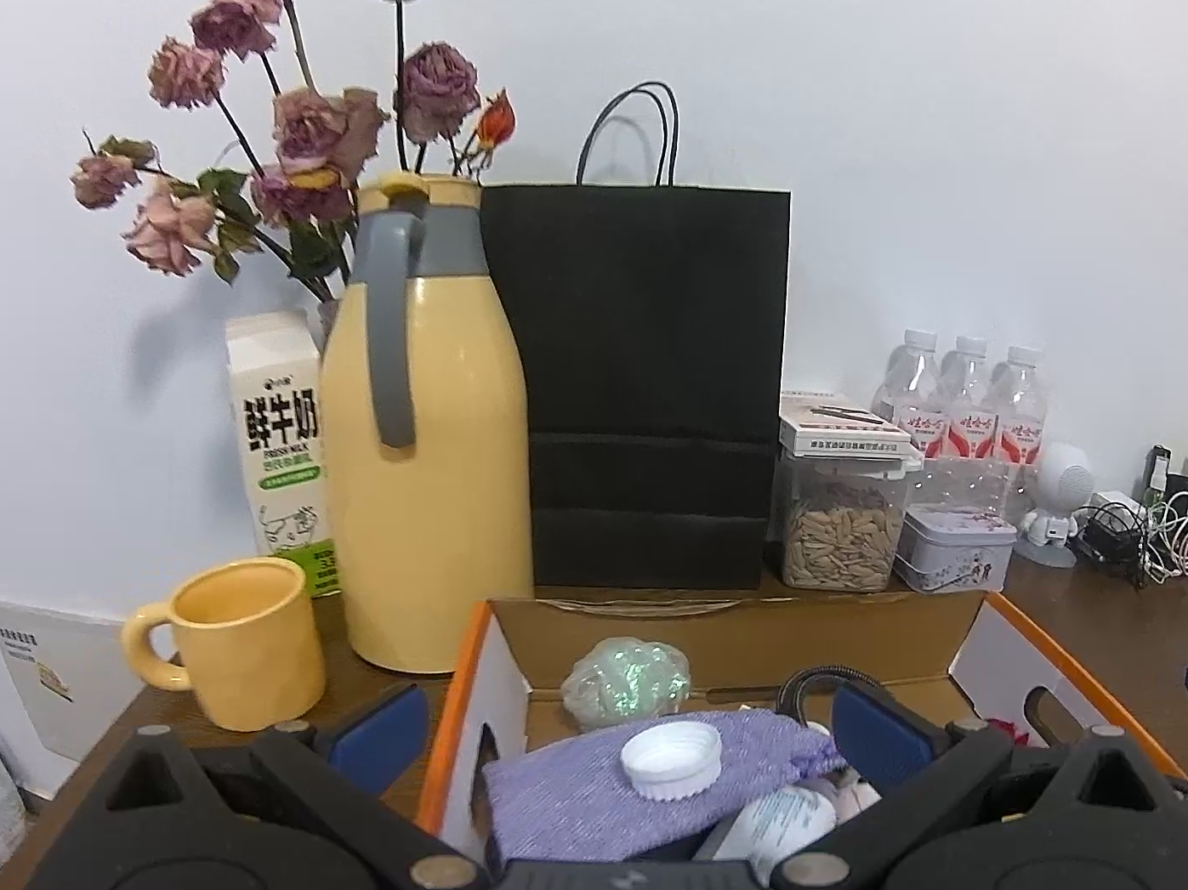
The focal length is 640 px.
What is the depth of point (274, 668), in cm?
32.3
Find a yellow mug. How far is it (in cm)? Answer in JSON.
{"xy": [245, 643], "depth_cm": 30.6}
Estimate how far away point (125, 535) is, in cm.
63.1
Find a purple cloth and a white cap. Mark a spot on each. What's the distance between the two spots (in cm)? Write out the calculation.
Purple cloth: at (585, 805), depth ≈ 23.1 cm
White cap: at (672, 760), depth ≈ 23.8 cm
Offset in the image plane ≈ 3.8 cm
Depth offset = 23.8 - 23.1 = 0.7 cm
Distance = √(offset in the image plane² + depth offset²) = √(3.8² + 0.7²) = 3.9 cm
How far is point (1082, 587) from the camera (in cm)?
54.0
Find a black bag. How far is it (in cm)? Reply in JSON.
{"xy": [653, 371], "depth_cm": 47.8}
